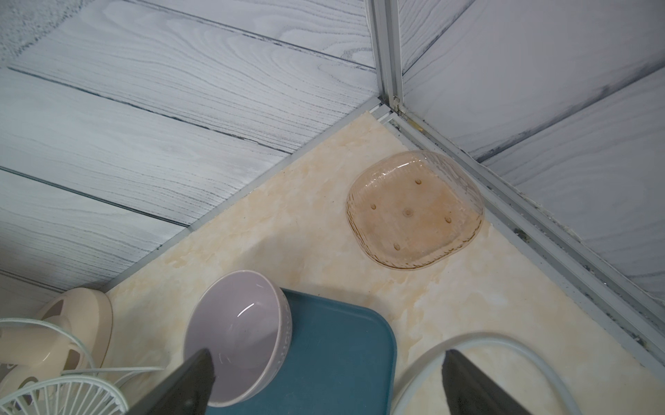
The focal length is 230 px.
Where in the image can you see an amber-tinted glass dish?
[413, 211]

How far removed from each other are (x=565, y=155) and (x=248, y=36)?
378mm

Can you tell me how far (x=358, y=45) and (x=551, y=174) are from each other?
30.1 cm

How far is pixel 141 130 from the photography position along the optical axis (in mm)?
306

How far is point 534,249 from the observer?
25.6 centimetres

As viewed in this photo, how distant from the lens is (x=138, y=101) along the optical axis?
28.6 cm

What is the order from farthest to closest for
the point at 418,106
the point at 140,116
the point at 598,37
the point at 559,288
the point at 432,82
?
the point at 418,106 → the point at 432,82 → the point at 140,116 → the point at 559,288 → the point at 598,37

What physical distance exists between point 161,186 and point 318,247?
26.3cm

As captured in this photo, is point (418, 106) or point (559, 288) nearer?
point (559, 288)

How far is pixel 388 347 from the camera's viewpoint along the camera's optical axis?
23.0 cm

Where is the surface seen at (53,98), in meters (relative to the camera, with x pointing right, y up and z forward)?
(-0.302, 0.121, 0.255)

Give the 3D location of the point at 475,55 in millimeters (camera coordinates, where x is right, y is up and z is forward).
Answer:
(169, 174, 269)

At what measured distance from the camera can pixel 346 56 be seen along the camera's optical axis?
1.172 feet

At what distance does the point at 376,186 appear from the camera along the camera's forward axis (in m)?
0.32

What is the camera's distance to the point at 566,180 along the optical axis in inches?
9.72

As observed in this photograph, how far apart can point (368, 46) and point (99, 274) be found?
1.917 feet

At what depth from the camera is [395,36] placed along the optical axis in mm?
350

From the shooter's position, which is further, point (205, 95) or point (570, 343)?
point (205, 95)
